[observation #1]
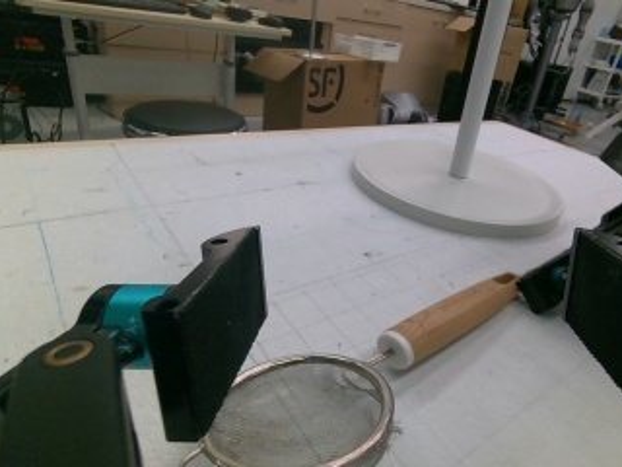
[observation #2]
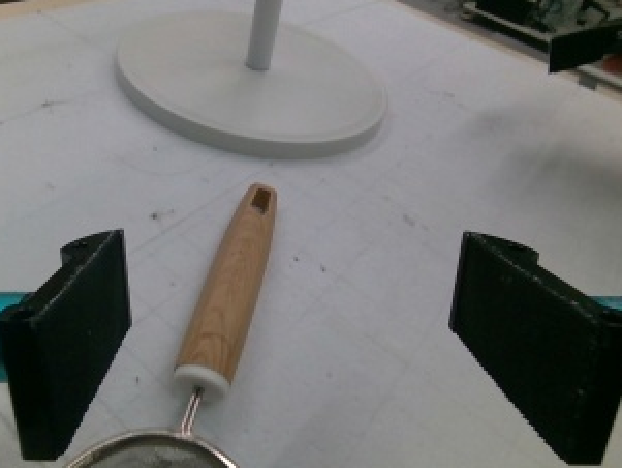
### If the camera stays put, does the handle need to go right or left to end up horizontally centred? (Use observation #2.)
right

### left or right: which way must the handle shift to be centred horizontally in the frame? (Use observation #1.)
left

